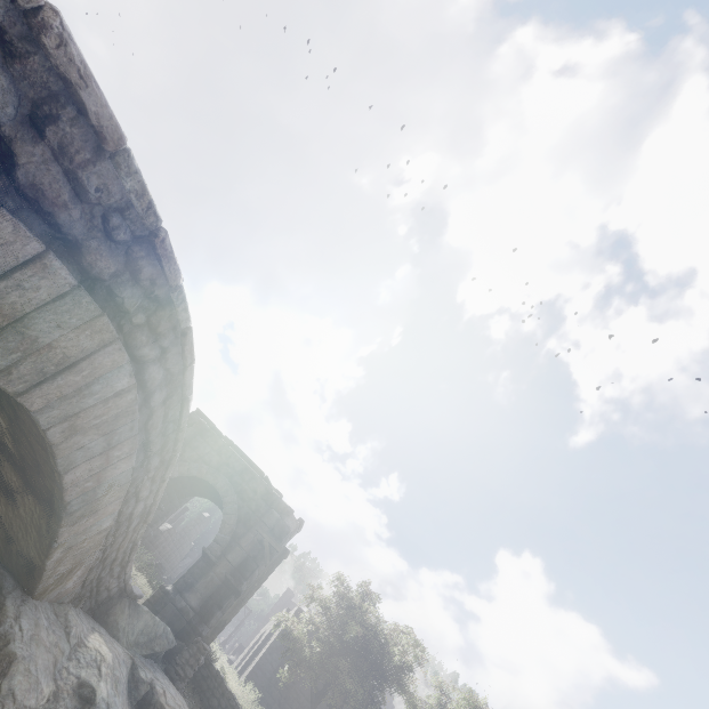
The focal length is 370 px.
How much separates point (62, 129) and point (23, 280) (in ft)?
3.34

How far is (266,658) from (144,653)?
866 inches

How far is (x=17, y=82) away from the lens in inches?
72.3

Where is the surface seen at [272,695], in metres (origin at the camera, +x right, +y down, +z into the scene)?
(-5.66, 23.22, 24.72)

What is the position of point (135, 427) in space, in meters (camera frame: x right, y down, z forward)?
(-2.79, 0.93, 4.59)

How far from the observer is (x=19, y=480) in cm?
487

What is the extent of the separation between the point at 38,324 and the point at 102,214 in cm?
97

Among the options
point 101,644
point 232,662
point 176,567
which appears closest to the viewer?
point 101,644

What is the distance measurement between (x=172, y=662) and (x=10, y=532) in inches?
341

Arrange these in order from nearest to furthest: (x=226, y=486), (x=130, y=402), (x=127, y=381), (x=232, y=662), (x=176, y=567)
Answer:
(x=127, y=381) → (x=130, y=402) → (x=226, y=486) → (x=232, y=662) → (x=176, y=567)

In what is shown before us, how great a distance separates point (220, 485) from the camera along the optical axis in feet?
53.1

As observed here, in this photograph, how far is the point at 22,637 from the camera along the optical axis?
15.8 feet

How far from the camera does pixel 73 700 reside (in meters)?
5.62

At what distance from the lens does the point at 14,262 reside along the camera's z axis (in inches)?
91.0

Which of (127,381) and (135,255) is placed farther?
(127,381)

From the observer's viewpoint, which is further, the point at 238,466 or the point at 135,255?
the point at 238,466

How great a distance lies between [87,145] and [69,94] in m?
0.28

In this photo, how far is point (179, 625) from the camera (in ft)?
41.5

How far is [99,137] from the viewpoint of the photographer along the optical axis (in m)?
2.25

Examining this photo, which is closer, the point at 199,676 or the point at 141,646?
the point at 141,646

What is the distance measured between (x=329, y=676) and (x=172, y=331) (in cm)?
2349

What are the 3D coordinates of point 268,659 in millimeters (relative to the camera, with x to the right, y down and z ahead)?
(-6088, 21418, 25531)

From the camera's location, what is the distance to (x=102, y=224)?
8.64 feet
